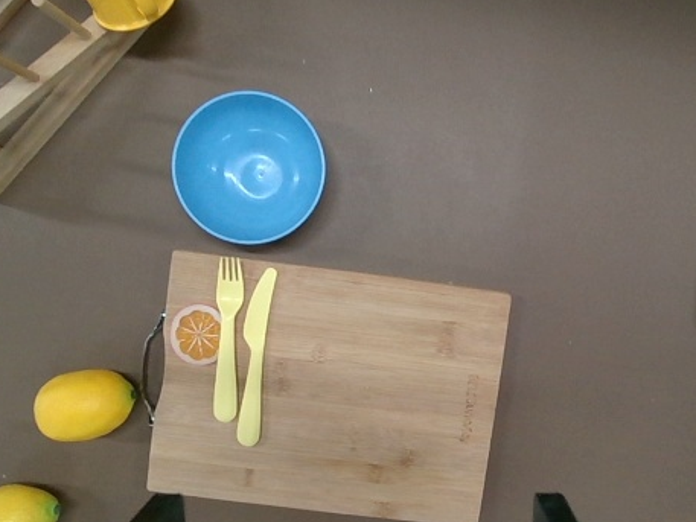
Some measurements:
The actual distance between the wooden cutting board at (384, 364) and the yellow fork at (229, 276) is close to 17.1 cm.
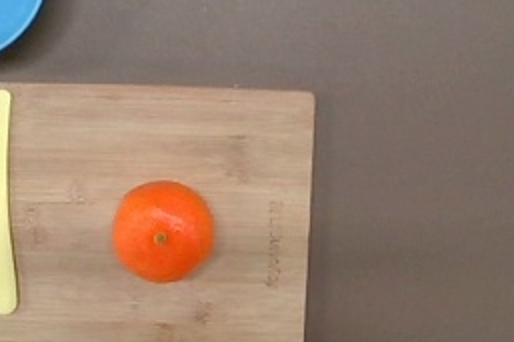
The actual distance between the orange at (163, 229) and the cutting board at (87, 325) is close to 12.5 cm.
